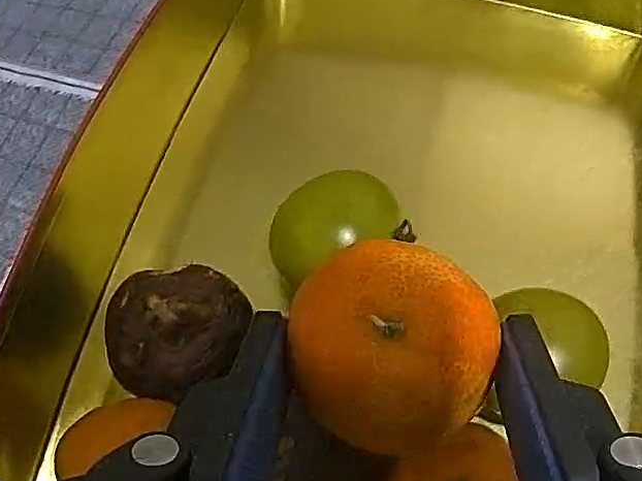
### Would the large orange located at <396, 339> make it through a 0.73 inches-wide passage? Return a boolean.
False

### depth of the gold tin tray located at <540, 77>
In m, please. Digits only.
0.233

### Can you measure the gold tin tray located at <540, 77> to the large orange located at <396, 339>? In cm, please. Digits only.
15.5

